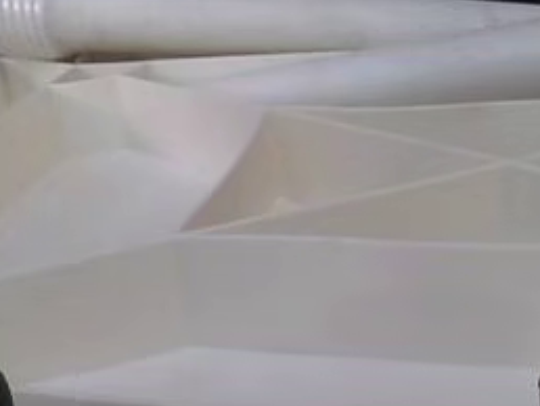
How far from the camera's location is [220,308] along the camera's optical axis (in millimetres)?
238

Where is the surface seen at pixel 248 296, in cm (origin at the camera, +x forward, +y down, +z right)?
(23.8, 2.6, -0.6)

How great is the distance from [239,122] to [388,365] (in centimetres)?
15.1

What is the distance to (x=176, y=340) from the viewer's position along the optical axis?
237 mm

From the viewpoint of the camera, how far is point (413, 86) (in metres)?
0.355

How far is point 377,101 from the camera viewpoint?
35.8 centimetres

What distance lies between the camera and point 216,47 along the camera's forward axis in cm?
40.2

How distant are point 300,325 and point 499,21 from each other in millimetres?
195

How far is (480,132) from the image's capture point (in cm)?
32.4

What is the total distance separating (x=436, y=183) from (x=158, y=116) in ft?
0.488

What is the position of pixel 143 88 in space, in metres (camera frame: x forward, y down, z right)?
(0.380, -0.049, -0.056)

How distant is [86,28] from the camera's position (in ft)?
1.351

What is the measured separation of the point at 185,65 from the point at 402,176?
145 mm

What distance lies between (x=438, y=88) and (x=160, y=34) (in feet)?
0.437

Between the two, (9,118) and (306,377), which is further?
(9,118)

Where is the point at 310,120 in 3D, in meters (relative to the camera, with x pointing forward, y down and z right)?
(0.318, -0.029, 0.014)

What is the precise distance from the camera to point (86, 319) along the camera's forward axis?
0.236 metres

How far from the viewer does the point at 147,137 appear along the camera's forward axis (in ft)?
1.241
